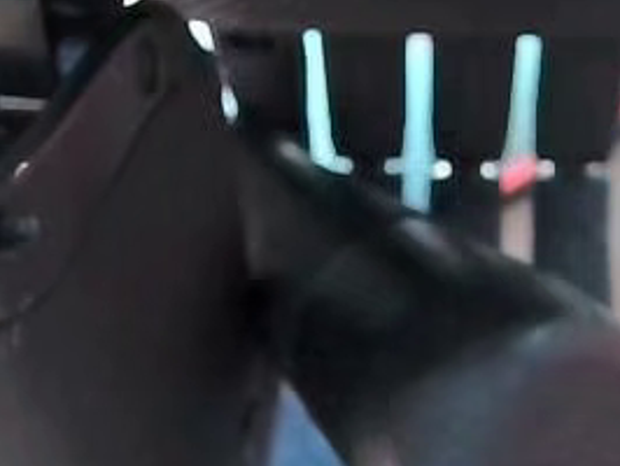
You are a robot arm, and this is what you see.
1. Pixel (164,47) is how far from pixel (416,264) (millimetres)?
36 millimetres
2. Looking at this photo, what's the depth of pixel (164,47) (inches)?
3 inches
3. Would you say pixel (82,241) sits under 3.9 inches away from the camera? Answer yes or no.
yes
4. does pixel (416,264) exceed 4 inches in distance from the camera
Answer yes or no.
no
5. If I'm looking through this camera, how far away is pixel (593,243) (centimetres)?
12 centimetres
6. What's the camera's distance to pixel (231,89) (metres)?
0.12 metres
